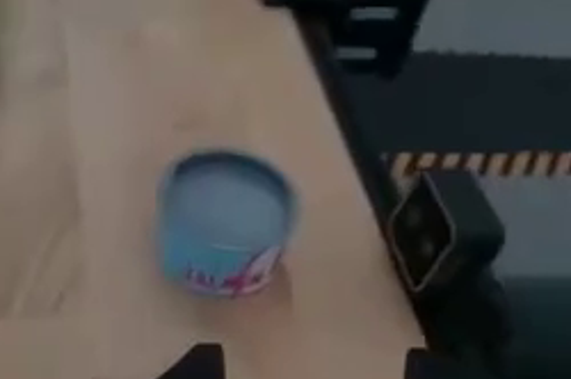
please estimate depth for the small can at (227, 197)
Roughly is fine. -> 13 inches
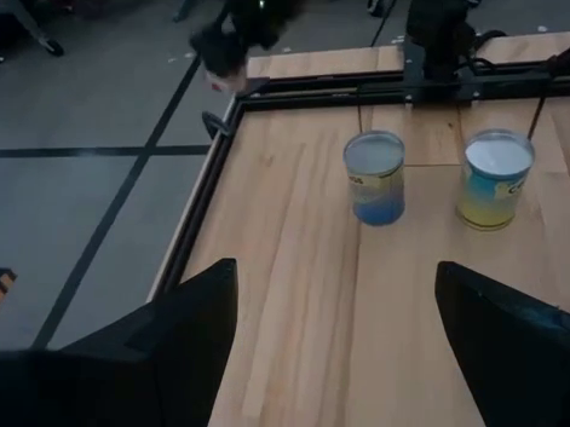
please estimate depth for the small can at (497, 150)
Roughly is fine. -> 16 inches
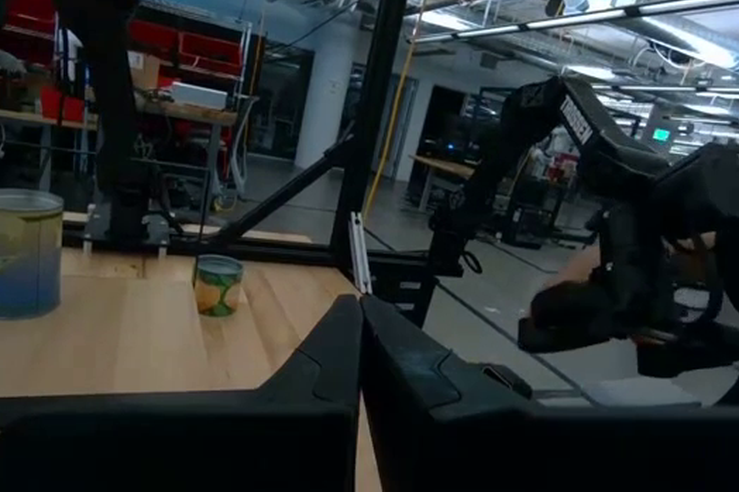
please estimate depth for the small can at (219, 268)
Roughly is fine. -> 23 inches
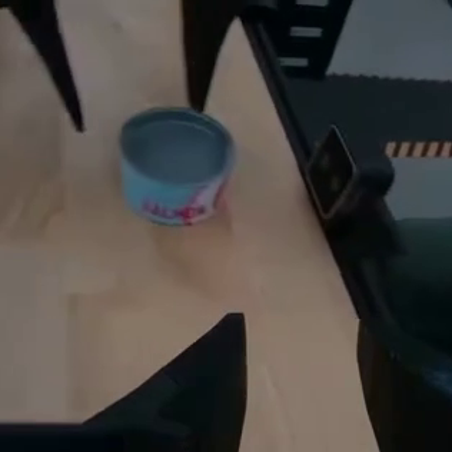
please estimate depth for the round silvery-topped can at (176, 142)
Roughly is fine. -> 11 inches
